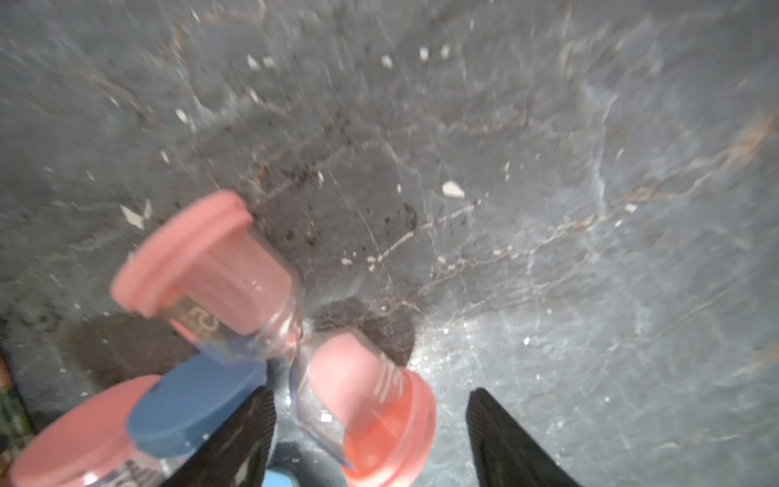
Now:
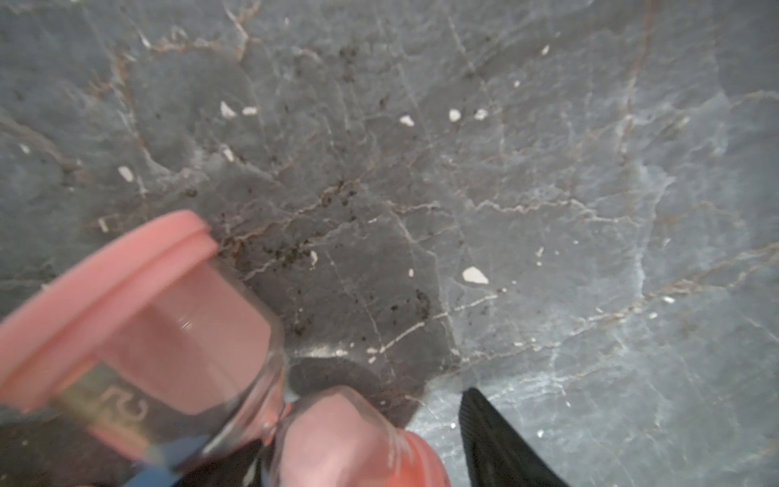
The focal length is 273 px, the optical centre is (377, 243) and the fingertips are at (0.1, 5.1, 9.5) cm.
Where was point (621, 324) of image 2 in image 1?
[589, 232]
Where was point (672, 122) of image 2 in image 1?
[609, 46]
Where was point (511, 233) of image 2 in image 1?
[479, 150]
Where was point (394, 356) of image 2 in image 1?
[390, 264]
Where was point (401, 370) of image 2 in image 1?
[397, 277]
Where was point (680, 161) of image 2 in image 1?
[621, 80]
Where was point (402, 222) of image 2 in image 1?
[388, 144]
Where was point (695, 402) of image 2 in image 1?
[673, 310]
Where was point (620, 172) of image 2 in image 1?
[568, 92]
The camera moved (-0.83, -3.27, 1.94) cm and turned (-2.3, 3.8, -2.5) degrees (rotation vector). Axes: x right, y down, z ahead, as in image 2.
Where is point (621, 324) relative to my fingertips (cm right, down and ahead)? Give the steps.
In image 1: (589, 232)
Lens distortion: small
With the camera's turn undone = (589, 232) rotated by (2.3, -3.8, 2.5) degrees = (562, 230)
Shift in y = 230 − 324 = -94 px
Pixels from centre = 230 − 243 = -13 px
Depth = (focal length × move down − pixels from centre × move ahead) / shift = (273 × (-3.27) − (-13) × 1.94) / (-94) = (-892.71 − (-25.22)) / (-94) = -867.49 / (-94) = 9.2 cm
Right of the camera = (x − centre x) × depth / focal length = (621 − 377) × 9.2 / 273 = 8.2 cm
Down from the camera = (y − centre y) × depth / focal length = (324 − 243) × 9.2 / 273 = 2.7 cm
Offset = (right, down, depth) − fingertips = (8.2, 2.7, 9.2) − (0.1, 5.1, 9.5) = (8.1, -2.4, -0.3) cm
Is that point where the fingertips would close? no
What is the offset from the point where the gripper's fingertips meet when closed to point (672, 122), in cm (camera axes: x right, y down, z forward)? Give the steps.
In image 1: (609, 46)
Lens distortion: small
With the camera's turn undone = (609, 46) rotated by (2.3, -3.8, 2.5) degrees = (594, 50)
Shift in x = 594 − 672 = -78 px
Pixels from centre = 594 − 377 = 217 px
Depth = (focal length × move right − pixels from centre × move ahead) / shift = (273 × (-0.83) − 217 × 1.94) / (-78) = (-226.59 − 420.98) / (-78) = -647.57 / (-78) = 8.3 cm
Right of the camera ≈ 9.0 cm
Down from the camera ≈ -3.5 cm
Offset = (right, down, depth) − fingertips = (9.0, -3.5, 8.3) − (0.1, 5.1, 9.5) = (8.9, -8.6, -1.2) cm
Is that point where the fingertips would close? no
